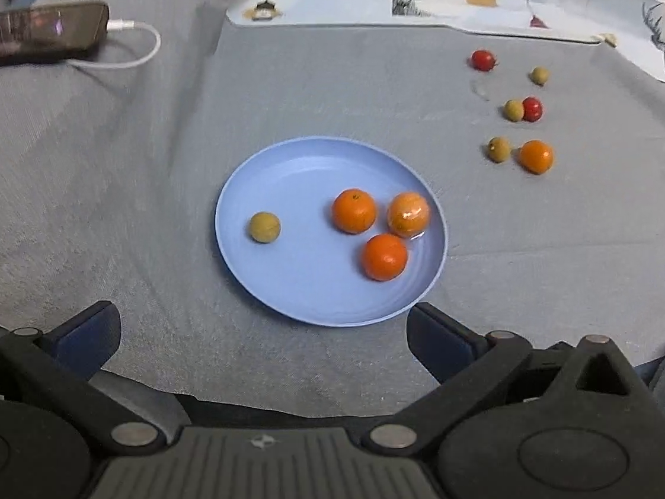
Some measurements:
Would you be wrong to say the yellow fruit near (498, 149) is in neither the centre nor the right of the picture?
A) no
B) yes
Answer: B
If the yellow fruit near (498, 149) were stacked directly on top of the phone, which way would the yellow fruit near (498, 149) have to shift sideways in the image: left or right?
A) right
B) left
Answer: B
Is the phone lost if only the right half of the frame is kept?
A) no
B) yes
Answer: B
